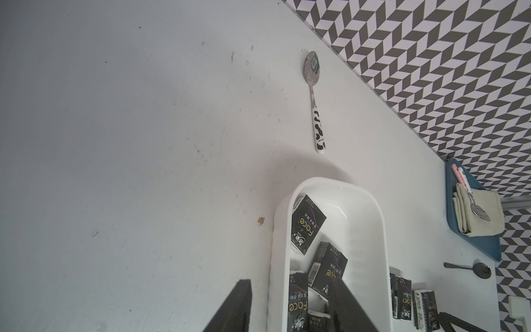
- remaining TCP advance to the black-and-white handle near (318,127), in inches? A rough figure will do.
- roughly 11 in
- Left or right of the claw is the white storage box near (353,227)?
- right
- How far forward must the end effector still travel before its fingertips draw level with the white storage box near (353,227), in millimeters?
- roughly 180 mm
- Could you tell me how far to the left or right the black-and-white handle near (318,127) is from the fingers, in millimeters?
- 81 mm to the right
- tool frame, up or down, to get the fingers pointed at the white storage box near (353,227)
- down
